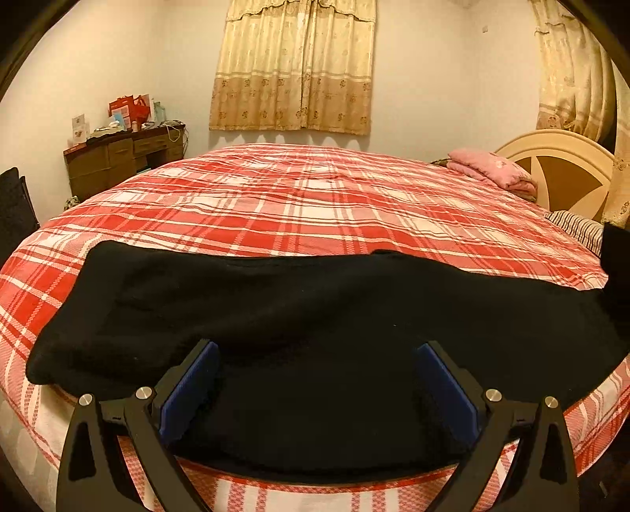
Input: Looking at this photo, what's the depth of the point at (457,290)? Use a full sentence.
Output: The camera is separated from the point at (457,290) by 6.8 in.
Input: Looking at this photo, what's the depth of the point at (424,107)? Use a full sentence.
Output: The camera is separated from the point at (424,107) by 71.5 in.
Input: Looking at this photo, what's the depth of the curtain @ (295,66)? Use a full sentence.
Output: The camera is separated from the curtain @ (295,66) by 63.2 in.
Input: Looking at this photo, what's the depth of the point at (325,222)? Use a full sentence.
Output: The camera is separated from the point at (325,222) by 11.6 in.
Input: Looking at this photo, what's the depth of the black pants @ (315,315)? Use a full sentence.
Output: The camera is separated from the black pants @ (315,315) by 5.7 in.
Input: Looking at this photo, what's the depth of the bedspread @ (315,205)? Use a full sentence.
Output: The camera is separated from the bedspread @ (315,205) by 13.5 in.
